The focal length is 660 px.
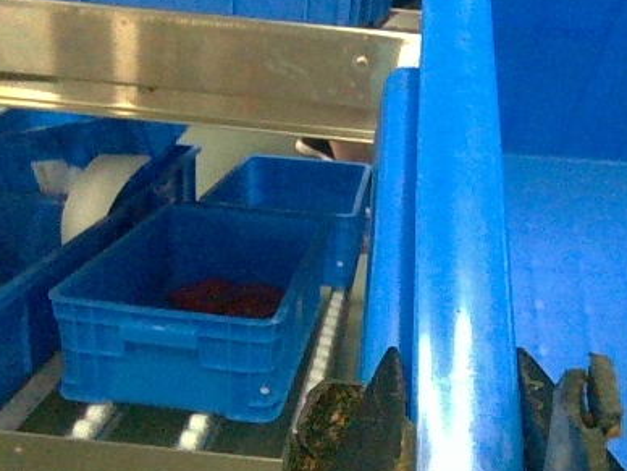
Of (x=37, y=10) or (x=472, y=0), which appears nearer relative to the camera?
(x=472, y=0)

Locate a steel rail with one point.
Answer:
[131,63]

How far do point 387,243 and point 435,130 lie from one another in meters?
0.02

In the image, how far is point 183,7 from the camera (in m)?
0.61

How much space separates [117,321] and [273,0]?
1.327 feet

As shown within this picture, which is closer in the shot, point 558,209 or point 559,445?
point 559,445

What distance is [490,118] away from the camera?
12.4 centimetres

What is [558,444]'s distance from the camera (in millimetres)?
70

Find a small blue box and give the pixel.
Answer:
(196, 308)

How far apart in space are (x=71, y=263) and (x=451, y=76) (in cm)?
86.6

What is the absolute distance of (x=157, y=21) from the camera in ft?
1.82

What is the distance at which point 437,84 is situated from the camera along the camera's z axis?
0.13 meters

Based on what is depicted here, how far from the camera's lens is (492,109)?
12.6 cm

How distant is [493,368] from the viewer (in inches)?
3.49

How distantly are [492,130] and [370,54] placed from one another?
0.43m

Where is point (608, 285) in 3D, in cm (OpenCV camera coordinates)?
(12.7, 2.2, 26.8)

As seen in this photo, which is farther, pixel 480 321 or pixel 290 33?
pixel 290 33

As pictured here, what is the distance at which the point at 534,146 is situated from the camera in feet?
0.99

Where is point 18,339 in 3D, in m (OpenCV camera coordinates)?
(-0.391, 0.139, 0.940)
